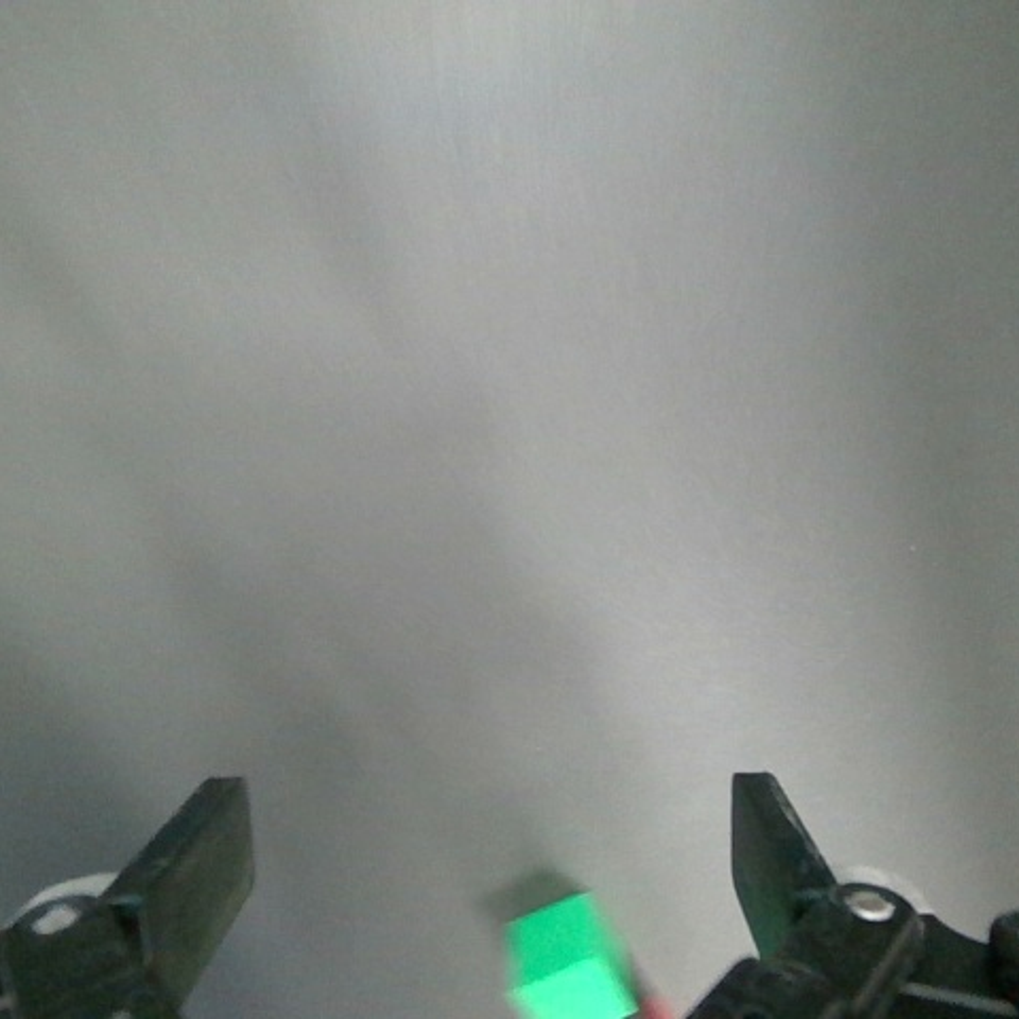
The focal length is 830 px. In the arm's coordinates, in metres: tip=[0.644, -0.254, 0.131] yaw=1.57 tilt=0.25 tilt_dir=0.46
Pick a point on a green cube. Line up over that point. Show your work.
Green cube: pixel (570, 960)
Where the gripper would land: (472, 571)
Gap right in the picture ≈ 0.030 m
Gap up in the picture ≈ -0.154 m
Picture right, in the arm's axes = (cos(yaw), sin(yaw)) = (cos(1.57), sin(1.57)) = (0.001, 1.000)
Picture up, in the arm's axes = (-sin(yaw), cos(yaw)) = (-1.000, 0.001)
Move = gap right × picture right + gap up × picture up = 0.030 × (0.001, 1.000) + (-0.154) × (-1.000, 0.001) = (0.154, 0.030) m
Target = tip + move = (0.644, -0.254) + (0.154, 0.030) = (0.798, -0.224) m
Distance to move = √(0.154² + 0.030²) = 0.157 m
Lined up to begin with (within 0.02 m)? 0.157 ≥ 0.02, so no
